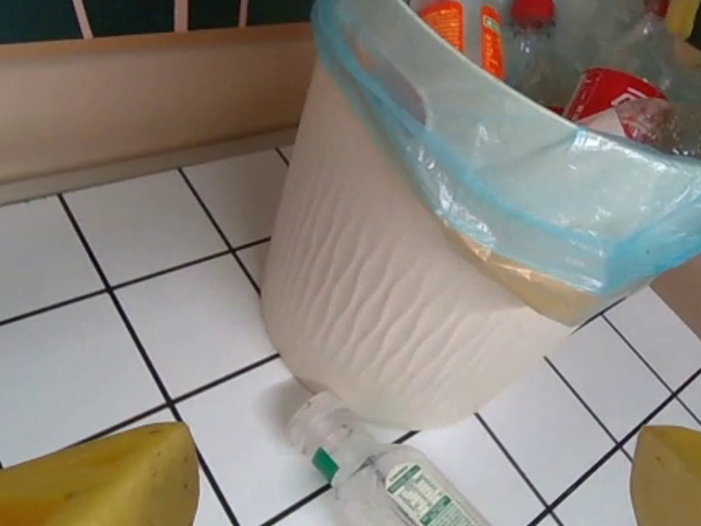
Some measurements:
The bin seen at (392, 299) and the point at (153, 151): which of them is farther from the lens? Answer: the point at (153, 151)
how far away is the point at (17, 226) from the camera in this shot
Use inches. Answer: 19.5 in
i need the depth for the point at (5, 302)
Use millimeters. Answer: 457 mm
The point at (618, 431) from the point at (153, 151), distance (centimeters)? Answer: 48.1 cm
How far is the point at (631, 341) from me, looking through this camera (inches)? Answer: 24.3 in
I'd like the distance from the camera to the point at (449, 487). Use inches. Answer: 15.9 in
